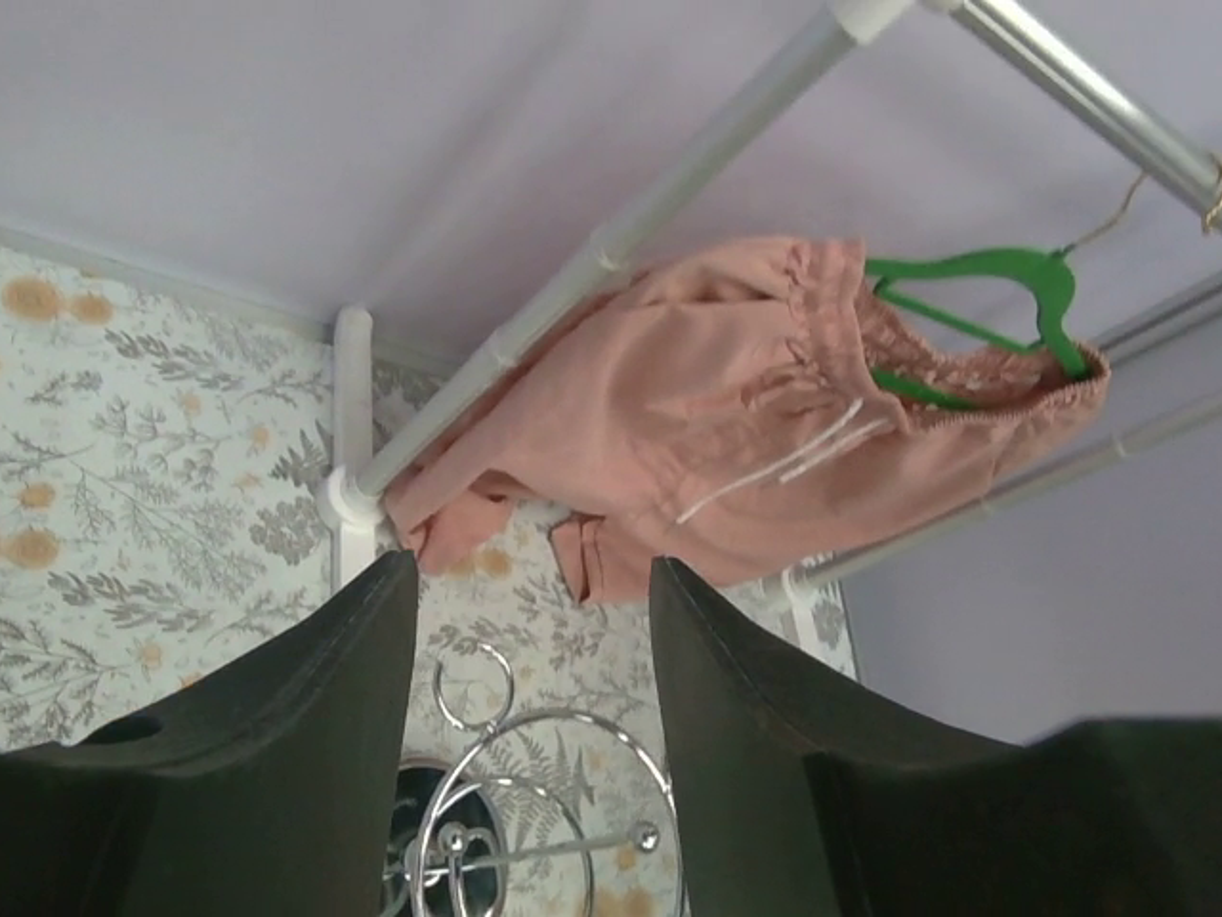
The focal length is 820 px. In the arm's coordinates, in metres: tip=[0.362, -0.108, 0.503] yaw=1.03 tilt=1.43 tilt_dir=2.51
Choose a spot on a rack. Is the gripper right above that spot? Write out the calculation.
Rack: at (1188, 170)
Going straight down, the gripper lands at: (134, 834)
Error right in the picture: about 0.330 m
Error up in the picture: about 0.260 m
Picture right, in the arm's axes = (cos(yaw), sin(yaw)) = (cos(1.03), sin(1.03)) = (0.515, 0.857)
Picture up, in the arm's axes = (-sin(yaw), cos(yaw)) = (-0.857, 0.515)
Move = error right * picture right + error up * picture up = 0.330 * (0.515, 0.857) + 0.260 * (-0.857, 0.515) = (-0.053, 0.417) m
Target = tip + move = (0.362, -0.108) + (-0.053, 0.417) = (0.309, 0.309) m
Length of the move = sqrt((-0.053)^2 + 0.417^2) = 0.420 m
Lined up (within 0.02 m)? 0.420 >= 0.02, so no
